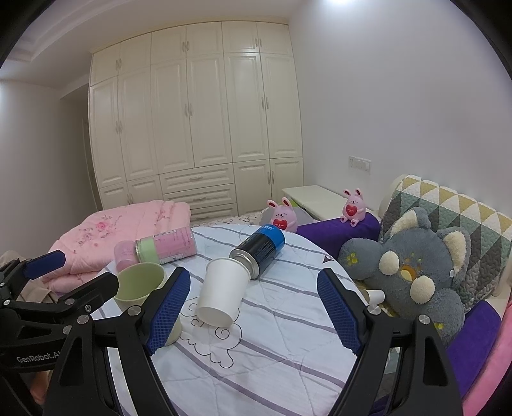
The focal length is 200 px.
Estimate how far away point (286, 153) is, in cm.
207.0
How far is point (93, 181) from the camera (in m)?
2.565
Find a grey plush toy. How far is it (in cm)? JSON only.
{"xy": [418, 266], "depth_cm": 47.0}
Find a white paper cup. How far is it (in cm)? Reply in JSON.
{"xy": [226, 279], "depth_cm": 26.7}
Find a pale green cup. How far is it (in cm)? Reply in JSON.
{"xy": [139, 279], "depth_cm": 23.5}
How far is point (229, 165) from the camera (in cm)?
198.8
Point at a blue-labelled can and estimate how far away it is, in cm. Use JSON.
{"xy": [256, 252], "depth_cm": 33.7}
